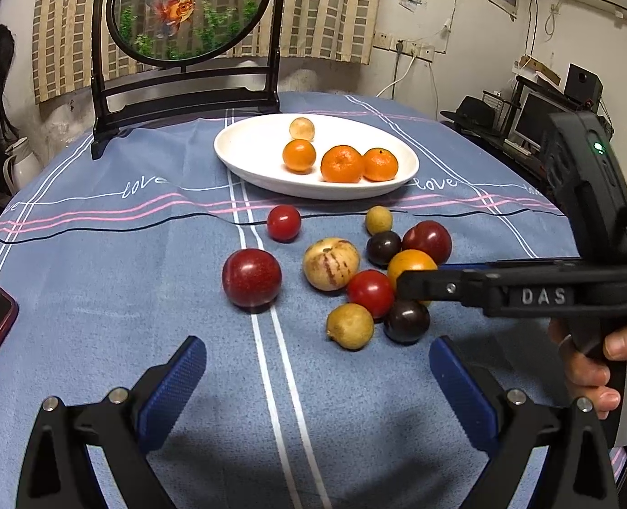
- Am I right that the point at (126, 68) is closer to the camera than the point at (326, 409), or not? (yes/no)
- no
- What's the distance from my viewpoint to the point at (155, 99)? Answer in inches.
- 15.7 in
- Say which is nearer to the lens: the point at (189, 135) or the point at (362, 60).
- the point at (189, 135)
